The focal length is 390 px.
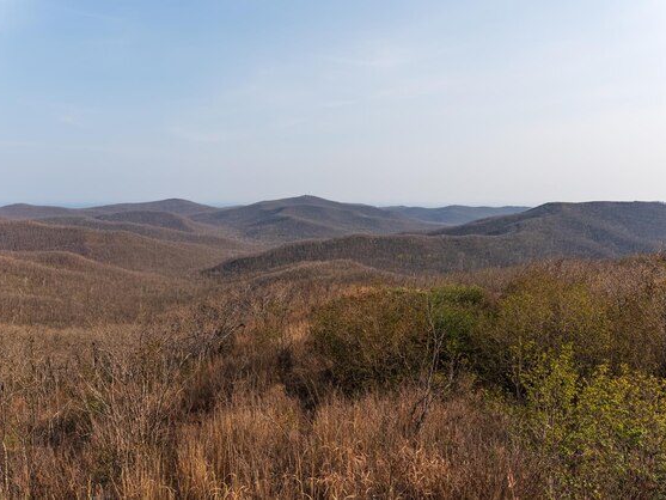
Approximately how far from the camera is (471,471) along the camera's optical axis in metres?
3.41

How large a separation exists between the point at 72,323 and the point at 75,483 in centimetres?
8824

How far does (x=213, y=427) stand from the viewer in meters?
4.85

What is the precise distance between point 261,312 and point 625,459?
14791 millimetres

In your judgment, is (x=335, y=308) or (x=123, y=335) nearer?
(x=123, y=335)

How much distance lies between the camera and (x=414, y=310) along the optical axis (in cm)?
770

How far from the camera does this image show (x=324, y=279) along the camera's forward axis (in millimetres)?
66287

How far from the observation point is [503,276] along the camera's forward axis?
22340 mm

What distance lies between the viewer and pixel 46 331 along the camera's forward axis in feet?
177

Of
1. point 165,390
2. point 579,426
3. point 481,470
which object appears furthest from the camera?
point 165,390

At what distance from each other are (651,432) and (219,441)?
4.29m

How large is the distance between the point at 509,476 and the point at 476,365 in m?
4.09

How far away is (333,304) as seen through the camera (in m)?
10.0

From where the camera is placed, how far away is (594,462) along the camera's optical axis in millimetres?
3672

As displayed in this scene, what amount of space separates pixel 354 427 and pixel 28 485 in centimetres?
329

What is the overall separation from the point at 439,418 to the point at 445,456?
94 cm

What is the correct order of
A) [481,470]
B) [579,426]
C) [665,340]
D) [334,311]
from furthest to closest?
[334,311] > [665,340] > [579,426] > [481,470]

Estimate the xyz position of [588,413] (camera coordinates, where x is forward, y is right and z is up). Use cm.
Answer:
(418, 270, -173)

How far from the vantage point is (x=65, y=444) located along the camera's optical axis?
5.37 m

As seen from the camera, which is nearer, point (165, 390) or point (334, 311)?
point (165, 390)

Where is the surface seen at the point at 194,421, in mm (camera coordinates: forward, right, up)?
(5923, -2132, -2646)

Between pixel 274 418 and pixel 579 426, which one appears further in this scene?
pixel 274 418

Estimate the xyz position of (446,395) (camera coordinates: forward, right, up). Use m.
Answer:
(5.86, 1.70, -2.18)
